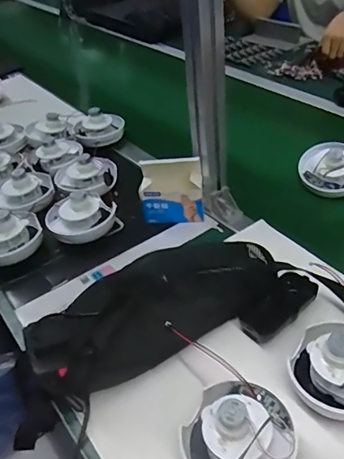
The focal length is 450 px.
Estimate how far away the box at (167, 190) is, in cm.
72.8
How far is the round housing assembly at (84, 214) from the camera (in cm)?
73.4
